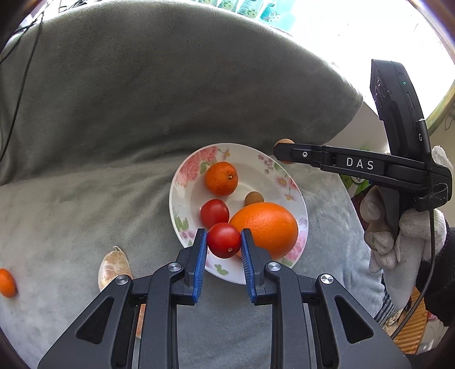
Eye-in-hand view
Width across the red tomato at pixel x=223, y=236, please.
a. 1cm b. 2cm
b. 2cm
